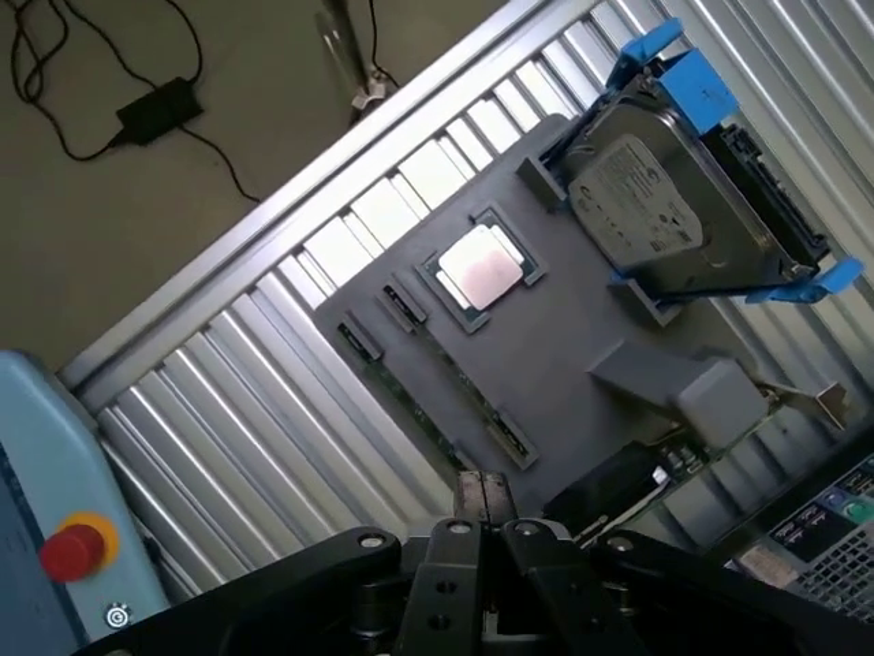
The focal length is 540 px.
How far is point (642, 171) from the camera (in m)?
0.234
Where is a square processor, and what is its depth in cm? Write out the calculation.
Pixel: (481, 265)
Endpoints: (449, 293), (511, 242)
Size in pixels = √((511 − 449)² + (293 − 242)²) = 80 px
Actual size ≈ 4.9 cm
Distance from the camera = focal length × actual size / size in pixels = 540 × 4.9 / 80 = 33.1 cm
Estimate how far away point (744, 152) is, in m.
0.196
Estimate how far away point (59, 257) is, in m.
1.162
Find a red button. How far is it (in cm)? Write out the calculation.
Pixel: (71, 554)
Endpoints: (62, 531), (85, 577)
Size in pixels = √((85 − 62)² + (577 − 531)²) = 51 px
Actual size ≈ 2.9 cm
Distance from the camera = focal length × actual size / size in pixels = 540 × 2.9 / 51 = 30.7 cm
